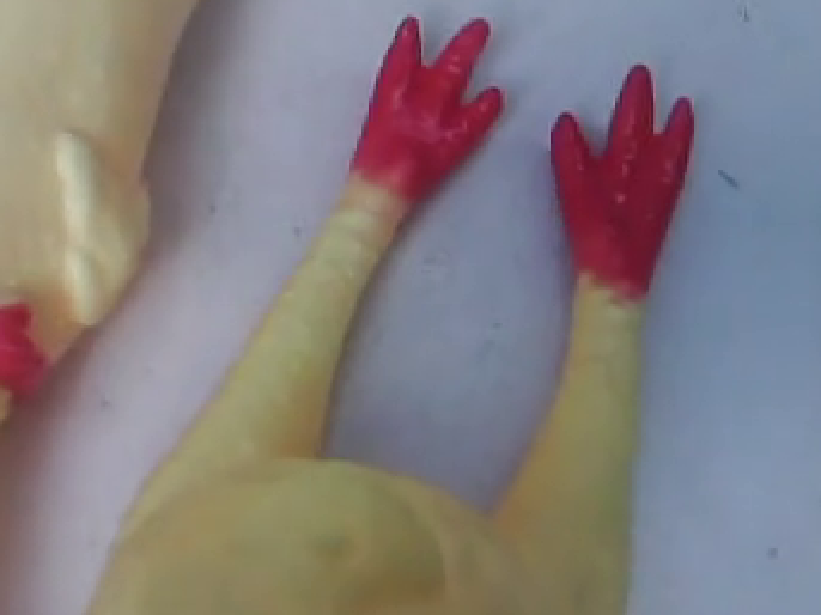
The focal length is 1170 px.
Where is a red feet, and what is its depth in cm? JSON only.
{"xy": [623, 192], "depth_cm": 23.2}
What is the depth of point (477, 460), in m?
0.23
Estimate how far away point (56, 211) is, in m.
0.20
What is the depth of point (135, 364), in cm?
24.0
